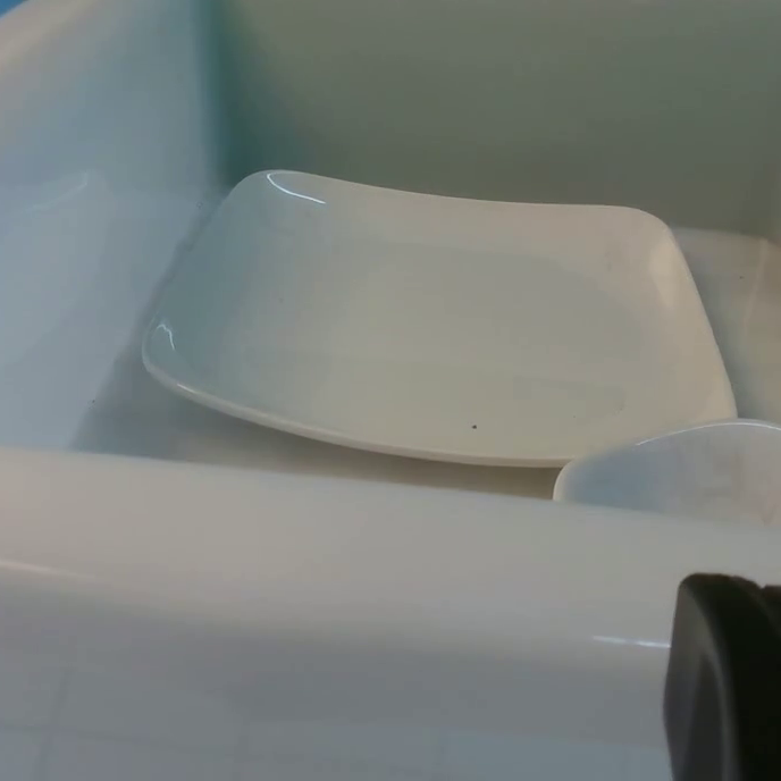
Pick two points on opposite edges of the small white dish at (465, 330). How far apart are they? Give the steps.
True size: about 26.2 cm
Edges: (163, 294), (718, 354)
Size in pixels = sqrt((718 - 163)^2 + (354 - 294)^2) = 558 px
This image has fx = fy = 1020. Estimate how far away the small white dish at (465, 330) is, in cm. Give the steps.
Distance = focal length * true size / size in pixels = 1020 * 26.2 / 558 = 47.9 cm
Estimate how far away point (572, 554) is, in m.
0.14
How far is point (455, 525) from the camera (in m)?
0.15
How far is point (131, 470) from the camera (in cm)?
15.7
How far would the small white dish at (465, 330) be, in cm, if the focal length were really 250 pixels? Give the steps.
Distance = focal length * true size / size in pixels = 250 * 26.2 / 558 = 11.7 cm
